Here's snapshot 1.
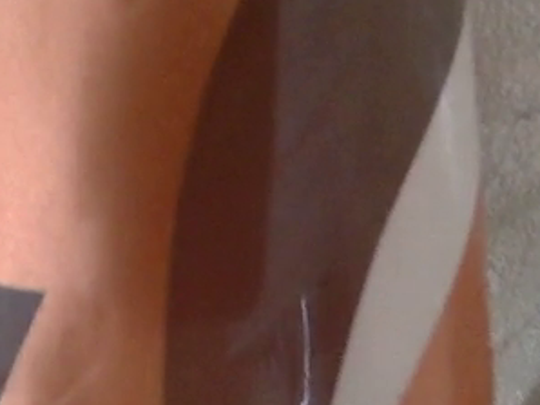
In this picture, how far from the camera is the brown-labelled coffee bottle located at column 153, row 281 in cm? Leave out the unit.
5.4
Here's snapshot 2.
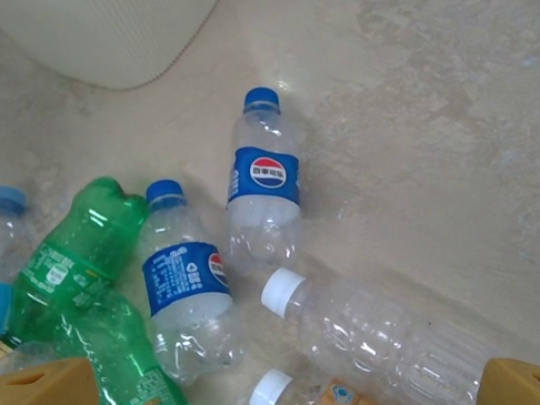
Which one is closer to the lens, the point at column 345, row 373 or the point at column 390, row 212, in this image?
point at column 345, row 373
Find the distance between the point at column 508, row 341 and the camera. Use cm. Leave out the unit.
28.7
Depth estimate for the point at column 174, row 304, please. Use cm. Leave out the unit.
28.9
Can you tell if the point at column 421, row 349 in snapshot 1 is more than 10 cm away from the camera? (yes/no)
no
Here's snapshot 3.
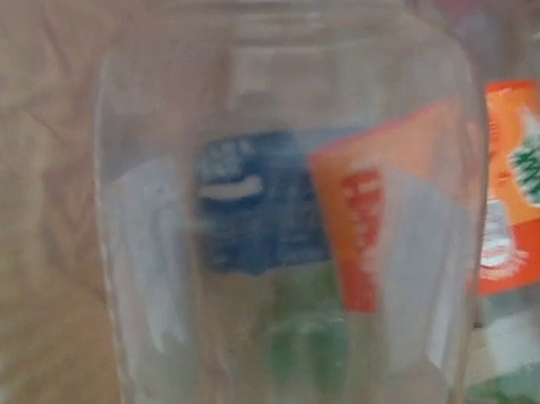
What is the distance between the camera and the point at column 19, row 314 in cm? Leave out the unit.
31.3
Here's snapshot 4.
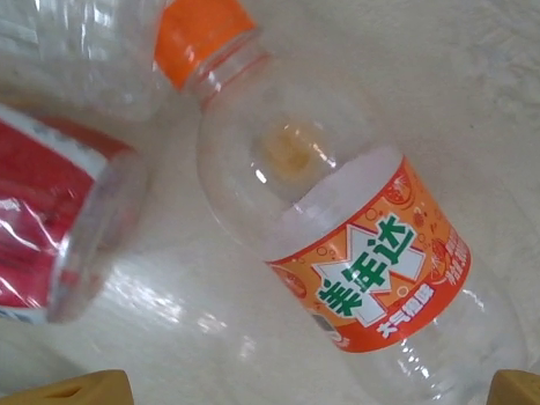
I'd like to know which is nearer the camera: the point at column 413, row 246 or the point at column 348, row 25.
point at column 413, row 246
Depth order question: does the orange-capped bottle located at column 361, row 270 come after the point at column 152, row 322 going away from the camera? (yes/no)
no
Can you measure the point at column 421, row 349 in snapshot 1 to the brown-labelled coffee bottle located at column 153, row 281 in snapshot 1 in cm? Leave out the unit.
2.4
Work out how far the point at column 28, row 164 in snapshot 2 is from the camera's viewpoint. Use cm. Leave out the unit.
44.8
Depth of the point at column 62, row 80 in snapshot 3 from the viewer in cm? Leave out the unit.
30.4
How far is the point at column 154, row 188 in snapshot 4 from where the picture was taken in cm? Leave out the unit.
18.0
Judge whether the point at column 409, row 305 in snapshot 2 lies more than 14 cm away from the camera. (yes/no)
yes
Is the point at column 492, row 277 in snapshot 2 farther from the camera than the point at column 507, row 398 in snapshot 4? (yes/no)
yes
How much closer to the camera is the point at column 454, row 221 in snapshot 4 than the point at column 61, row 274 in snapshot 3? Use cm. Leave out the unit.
12.3
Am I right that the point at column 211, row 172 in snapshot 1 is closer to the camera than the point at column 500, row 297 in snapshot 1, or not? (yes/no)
yes
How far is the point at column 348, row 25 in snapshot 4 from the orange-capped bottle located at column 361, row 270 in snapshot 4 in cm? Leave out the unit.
9.3
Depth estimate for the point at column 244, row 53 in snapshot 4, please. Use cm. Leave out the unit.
13.3
